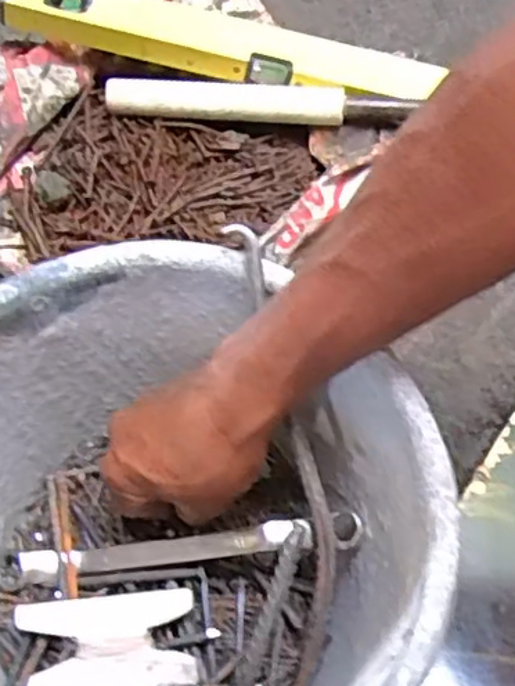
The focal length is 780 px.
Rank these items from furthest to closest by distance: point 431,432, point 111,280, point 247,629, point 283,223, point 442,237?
point 283,223 > point 247,629 > point 111,280 > point 431,432 > point 442,237

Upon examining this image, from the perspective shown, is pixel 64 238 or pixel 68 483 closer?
pixel 68 483

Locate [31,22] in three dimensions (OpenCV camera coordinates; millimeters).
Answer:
(-199, -282, 666)

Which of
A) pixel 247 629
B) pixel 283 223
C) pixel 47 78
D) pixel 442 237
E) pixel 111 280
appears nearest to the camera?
pixel 442 237

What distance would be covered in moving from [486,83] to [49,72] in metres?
0.521

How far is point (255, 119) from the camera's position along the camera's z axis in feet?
2.301

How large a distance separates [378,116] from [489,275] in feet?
1.376

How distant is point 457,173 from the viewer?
28.8 cm

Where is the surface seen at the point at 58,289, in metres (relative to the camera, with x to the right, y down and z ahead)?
(-0.107, -0.029, 0.415)

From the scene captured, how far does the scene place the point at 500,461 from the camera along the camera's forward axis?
1.820 feet

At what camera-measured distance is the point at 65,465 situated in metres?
0.525

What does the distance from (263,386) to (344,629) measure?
0.536 ft

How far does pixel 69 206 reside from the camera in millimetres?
656

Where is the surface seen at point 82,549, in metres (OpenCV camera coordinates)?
(-0.113, 0.133, 0.506)

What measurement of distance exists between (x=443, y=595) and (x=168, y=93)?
513 millimetres

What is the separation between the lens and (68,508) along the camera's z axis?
1.671 feet

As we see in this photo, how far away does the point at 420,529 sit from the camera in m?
0.368

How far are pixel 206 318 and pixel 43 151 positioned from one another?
321mm

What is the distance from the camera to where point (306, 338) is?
348 millimetres

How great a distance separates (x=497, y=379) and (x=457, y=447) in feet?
0.230

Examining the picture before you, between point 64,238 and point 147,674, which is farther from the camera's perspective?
point 64,238

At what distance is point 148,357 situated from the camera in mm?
490

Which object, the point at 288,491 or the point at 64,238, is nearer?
the point at 288,491
